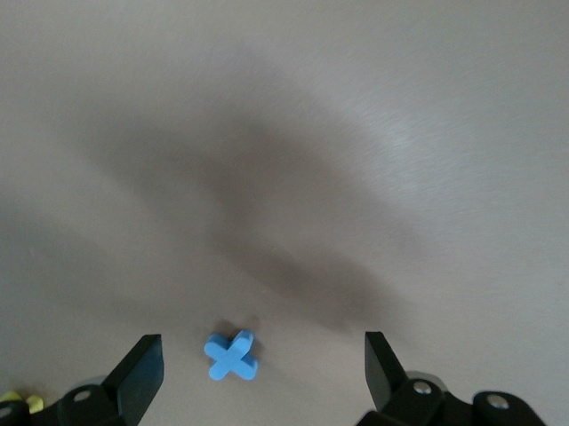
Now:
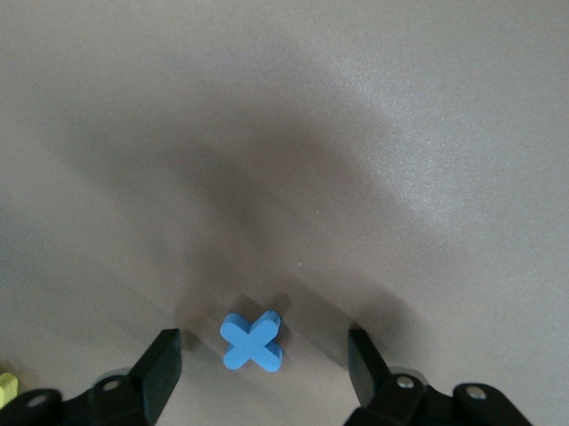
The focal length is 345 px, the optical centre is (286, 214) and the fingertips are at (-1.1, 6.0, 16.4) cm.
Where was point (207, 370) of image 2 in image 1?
[197, 381]
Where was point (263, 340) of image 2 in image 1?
[239, 355]
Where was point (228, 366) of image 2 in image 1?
[213, 377]
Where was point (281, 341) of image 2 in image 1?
[255, 353]
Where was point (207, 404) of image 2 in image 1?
[199, 409]
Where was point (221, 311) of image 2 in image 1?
[205, 333]
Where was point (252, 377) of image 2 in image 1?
[234, 385]
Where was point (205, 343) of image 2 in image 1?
[194, 359]
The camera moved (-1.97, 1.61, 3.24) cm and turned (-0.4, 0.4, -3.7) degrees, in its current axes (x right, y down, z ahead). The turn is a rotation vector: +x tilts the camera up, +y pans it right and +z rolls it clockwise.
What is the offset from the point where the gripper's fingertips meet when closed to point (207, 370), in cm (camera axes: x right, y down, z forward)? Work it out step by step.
In image 1: (197, 381)
Lens distortion: small
Without the rotation = (197, 381) rotated by (0.4, -0.4, 3.7) degrees = (184, 372)
Disparity in x = 184 − 207 = -23 px
Pixels from centre = 184 − 286 = -102 px
Depth = (focal length × move right − pixels from centre × move ahead) ÷ disparity = (345 × (-1.97) − (-102) × 3.24) ÷ (-23) = (-679.65 − (-330.48)) ÷ (-23) = -349.17 ÷ (-23) = 15.2 cm
Right of the camera = (x − centre x) × depth ÷ focal length = (207 − 286) × 15.2 ÷ 345 = -3.5 cm
Down from the camera = (y − centre y) × depth ÷ focal length = (370 − 214) × 15.2 ÷ 345 = 6.9 cm
Offset = (right, down, depth) − fingertips = (-3.5, 6.9, 15.2) − (-1.1, 6.0, 16.4) = (-2.4, 0.9, -1.2) cm
Would closing now pinch that exact spot? maybe
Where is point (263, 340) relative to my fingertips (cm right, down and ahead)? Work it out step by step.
In image 1: (239, 355)
Lens distortion: small
Without the rotation = (239, 355) rotated by (0.4, -0.4, 3.7) degrees = (228, 349)
Disparity in x = 228 − 263 = -35 px
Pixels from centre = 228 − 286 = -58 px
Depth = (focal length × move right − pixels from centre × move ahead) ÷ disparity = (345 × (-1.97) − (-58) × 3.24) ÷ (-35) = (-679.65 − (-187.92)) ÷ (-35) = -491.73 ÷ (-35) = 14.0 cm
Right of the camera = (x − centre x) × depth ÷ focal length = (263 − 286) × 14.0 ÷ 345 = -0.9 cm
Down from the camera = (y − centre y) × depth ÷ focal length = (340 − 214) × 14.0 ÷ 345 = 5.1 cm
Offset = (right, down, depth) − fingertips = (-0.9, 5.1, 14.0) − (-1.1, 6.0, 16.4) = (0.2, -0.9, -2.4) cm
Would closing now pinch that exact spot? maybe
